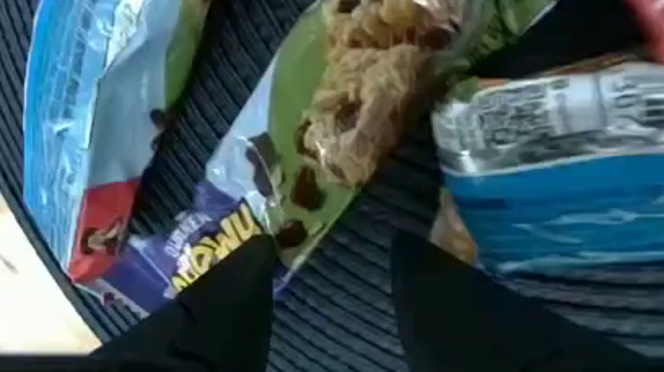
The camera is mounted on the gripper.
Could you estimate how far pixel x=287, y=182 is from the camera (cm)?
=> 10.1 centimetres
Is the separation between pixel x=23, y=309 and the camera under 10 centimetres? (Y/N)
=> N
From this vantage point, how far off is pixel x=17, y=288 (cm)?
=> 18.6 centimetres
